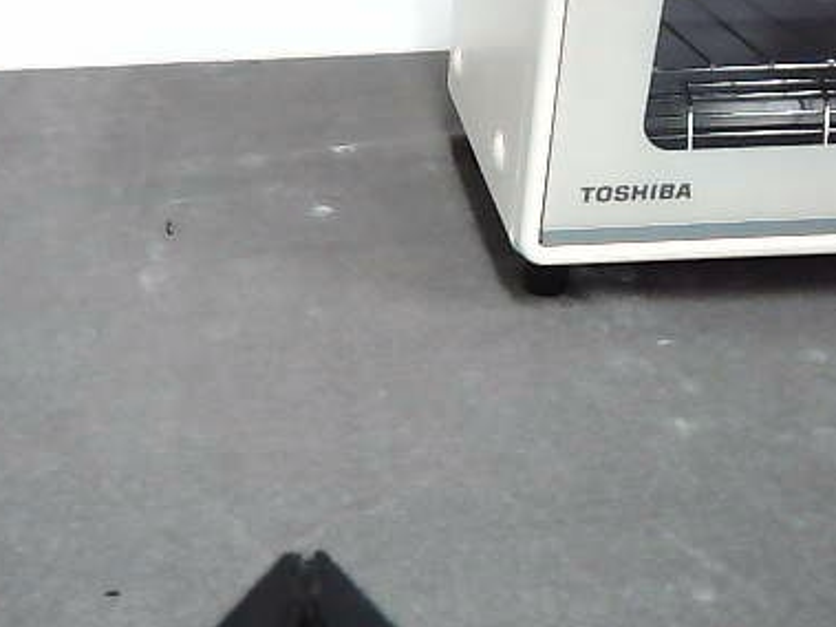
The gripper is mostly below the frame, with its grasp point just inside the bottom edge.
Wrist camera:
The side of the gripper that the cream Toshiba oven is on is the right.
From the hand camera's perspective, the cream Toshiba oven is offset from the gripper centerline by 4.1 centimeters up.
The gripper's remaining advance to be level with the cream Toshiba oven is 27.0 centimeters.
